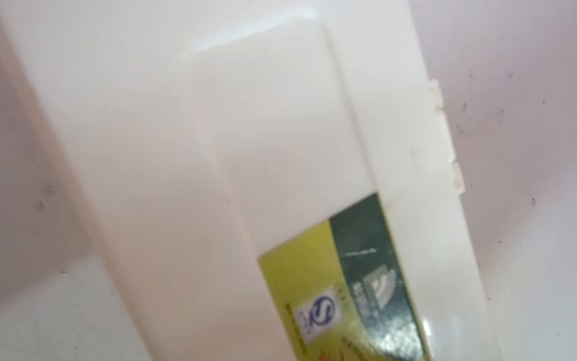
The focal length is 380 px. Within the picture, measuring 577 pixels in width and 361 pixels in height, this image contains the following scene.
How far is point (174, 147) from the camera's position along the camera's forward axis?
6.7 centimetres

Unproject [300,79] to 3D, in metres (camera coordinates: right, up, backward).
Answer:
(0.002, 0.019, -0.077)

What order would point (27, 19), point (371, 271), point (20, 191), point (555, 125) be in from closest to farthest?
point (27, 19)
point (371, 271)
point (20, 191)
point (555, 125)

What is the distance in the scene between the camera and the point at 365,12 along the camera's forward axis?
0.277 ft

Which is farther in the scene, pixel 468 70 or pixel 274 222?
pixel 468 70

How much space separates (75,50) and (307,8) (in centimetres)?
4.4

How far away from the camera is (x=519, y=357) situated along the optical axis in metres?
0.270

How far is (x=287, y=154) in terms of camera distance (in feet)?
0.246

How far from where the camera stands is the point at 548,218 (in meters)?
0.295

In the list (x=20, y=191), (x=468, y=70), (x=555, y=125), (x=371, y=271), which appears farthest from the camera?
(x=555, y=125)

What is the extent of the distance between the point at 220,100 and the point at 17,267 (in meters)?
0.103

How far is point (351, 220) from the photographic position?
0.260 ft

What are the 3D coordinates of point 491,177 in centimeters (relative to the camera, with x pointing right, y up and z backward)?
(13.8, 0.1, -25.8)

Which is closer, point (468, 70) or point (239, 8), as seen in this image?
point (239, 8)

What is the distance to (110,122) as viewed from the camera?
0.063 meters

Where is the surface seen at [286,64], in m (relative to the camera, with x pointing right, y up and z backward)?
(0.000, 0.021, -0.076)

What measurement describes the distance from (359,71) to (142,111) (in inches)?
1.77

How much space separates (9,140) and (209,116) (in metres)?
0.096

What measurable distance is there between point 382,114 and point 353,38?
0.016 metres

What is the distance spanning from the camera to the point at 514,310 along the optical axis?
26.8 centimetres

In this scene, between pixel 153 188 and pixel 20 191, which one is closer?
pixel 153 188

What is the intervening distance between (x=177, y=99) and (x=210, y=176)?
0.014m

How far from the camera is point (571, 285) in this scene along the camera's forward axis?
1.017ft
